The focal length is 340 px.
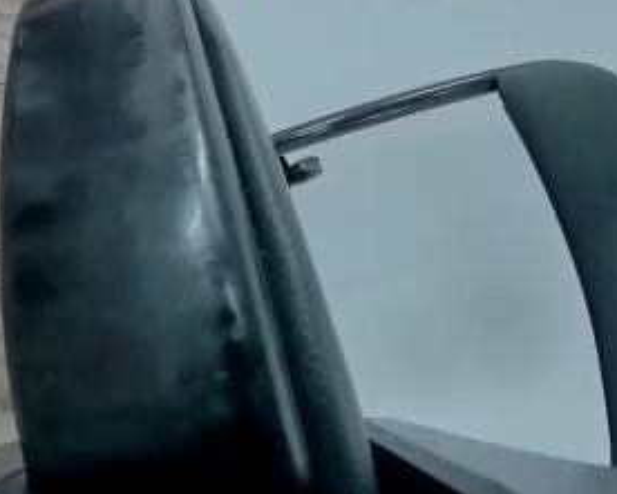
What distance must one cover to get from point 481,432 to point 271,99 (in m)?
0.733

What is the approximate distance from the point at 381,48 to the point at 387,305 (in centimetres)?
46.1

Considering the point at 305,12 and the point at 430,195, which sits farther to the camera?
the point at 305,12

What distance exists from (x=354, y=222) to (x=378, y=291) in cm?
12.5

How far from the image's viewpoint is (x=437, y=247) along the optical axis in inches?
20.88

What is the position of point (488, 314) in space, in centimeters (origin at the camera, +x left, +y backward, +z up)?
(-27.3, -49.2, -9.8)

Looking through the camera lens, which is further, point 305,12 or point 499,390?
point 305,12

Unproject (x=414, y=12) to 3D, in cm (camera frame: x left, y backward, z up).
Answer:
(-20.7, -55.3, 42.3)

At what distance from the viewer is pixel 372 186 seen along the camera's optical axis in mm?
579

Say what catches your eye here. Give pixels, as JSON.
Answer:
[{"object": "seat", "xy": [148, 320]}]

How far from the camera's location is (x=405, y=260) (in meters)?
0.553

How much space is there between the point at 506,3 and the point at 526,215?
1.170 ft

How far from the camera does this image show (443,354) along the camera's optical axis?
0.519 metres

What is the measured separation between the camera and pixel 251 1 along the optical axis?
727 millimetres

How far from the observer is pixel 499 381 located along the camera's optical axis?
1.574 feet

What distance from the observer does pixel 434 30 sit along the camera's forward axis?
0.538 metres

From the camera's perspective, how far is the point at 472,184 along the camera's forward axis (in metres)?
0.508

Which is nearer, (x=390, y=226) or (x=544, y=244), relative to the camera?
(x=544, y=244)
